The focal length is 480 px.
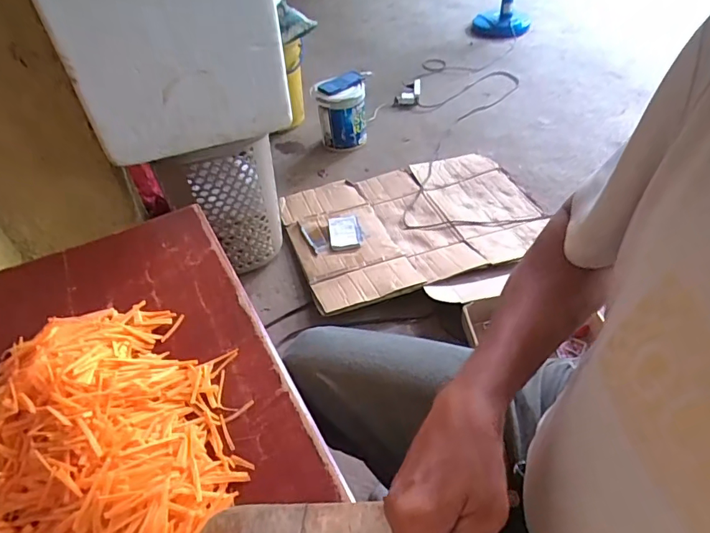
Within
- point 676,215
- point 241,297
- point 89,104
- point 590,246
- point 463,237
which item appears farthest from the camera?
point 463,237

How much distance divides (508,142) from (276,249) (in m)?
0.924

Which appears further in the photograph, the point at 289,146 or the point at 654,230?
the point at 289,146

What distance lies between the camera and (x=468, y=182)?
1.534 metres

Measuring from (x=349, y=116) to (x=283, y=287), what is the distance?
2.270 ft

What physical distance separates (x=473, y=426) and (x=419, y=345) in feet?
0.785

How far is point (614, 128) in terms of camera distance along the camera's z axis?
1.740 m

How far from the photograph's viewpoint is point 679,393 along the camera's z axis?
231 millimetres

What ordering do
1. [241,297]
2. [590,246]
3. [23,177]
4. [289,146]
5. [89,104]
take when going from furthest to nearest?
[289,146]
[23,177]
[89,104]
[241,297]
[590,246]

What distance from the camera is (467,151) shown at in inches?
66.03

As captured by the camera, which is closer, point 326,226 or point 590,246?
point 590,246

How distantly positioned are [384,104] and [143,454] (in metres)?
1.608

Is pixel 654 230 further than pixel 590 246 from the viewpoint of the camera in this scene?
No

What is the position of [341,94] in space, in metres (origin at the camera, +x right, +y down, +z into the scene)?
(-0.044, -0.577, 1.602)

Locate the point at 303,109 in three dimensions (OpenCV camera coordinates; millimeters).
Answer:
(-208, -642, 1952)

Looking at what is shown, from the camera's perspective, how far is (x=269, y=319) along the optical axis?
3.925ft

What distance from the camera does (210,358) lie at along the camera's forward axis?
603 mm

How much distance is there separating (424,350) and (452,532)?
0.900ft

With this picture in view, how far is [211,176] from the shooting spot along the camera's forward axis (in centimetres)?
106.9

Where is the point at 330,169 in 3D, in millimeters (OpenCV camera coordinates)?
(-83, -332, 1629)

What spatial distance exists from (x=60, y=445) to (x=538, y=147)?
5.285 feet

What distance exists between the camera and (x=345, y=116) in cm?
163.1

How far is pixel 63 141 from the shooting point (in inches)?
39.61
